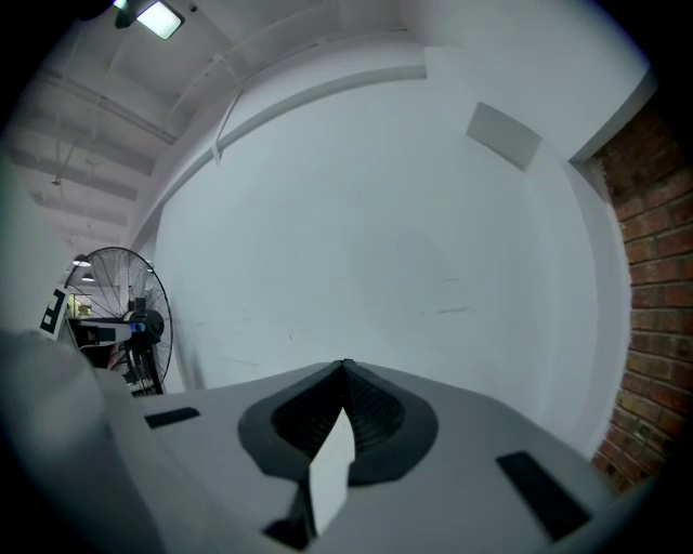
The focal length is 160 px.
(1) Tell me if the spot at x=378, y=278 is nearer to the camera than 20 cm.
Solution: no
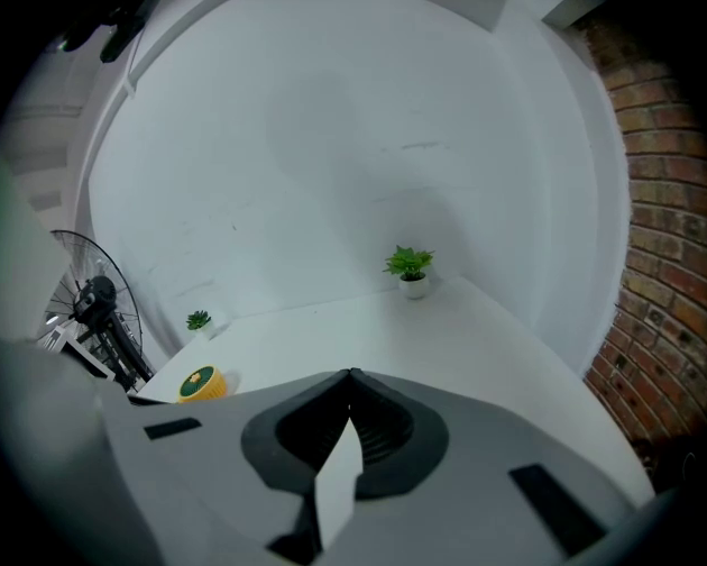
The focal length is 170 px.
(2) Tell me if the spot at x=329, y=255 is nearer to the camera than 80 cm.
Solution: yes
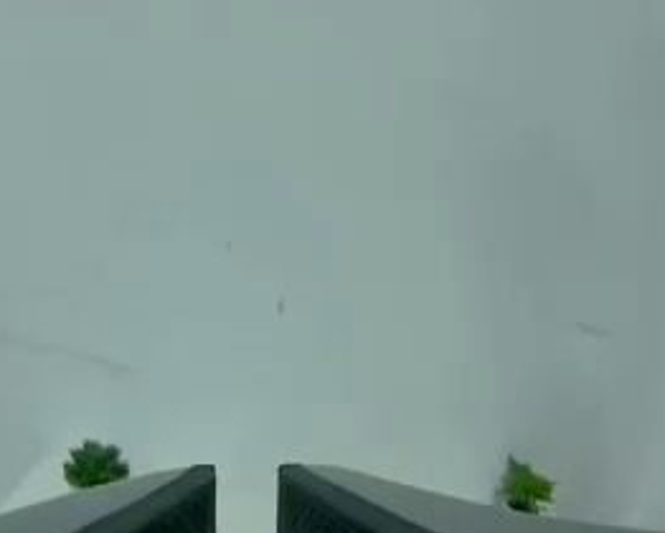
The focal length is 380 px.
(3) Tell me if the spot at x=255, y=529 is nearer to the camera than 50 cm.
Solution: yes
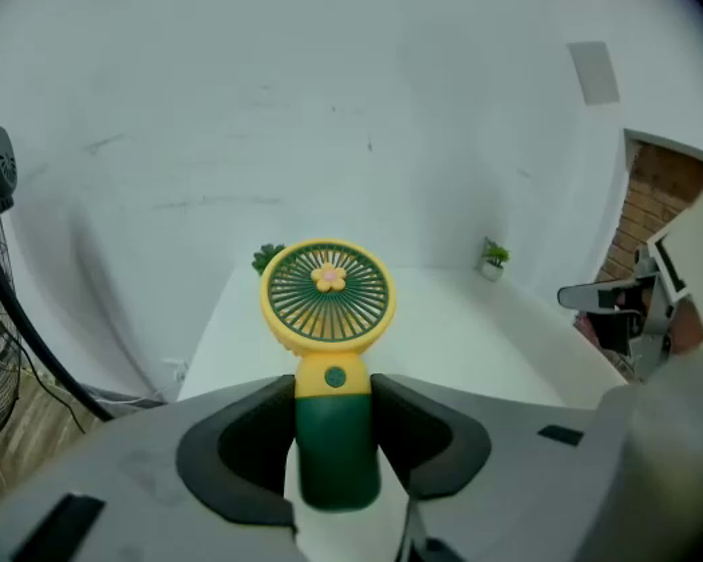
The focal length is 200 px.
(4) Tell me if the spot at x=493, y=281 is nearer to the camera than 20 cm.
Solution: no
